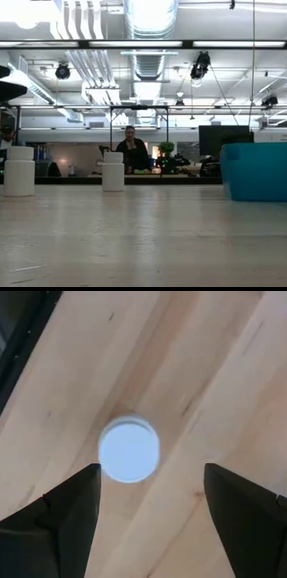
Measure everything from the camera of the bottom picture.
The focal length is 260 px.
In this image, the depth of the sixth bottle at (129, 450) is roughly 14.8 centimeters.
